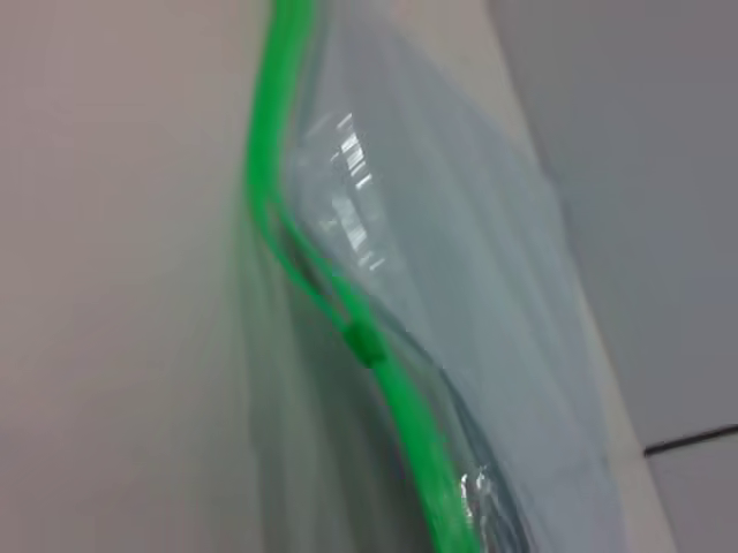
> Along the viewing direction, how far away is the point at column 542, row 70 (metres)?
0.462 m
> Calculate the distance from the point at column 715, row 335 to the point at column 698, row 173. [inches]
3.6 in
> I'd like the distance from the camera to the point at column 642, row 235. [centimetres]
41.6 cm
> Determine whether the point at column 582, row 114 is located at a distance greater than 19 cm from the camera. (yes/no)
yes
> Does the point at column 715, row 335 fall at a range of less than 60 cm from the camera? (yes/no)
yes
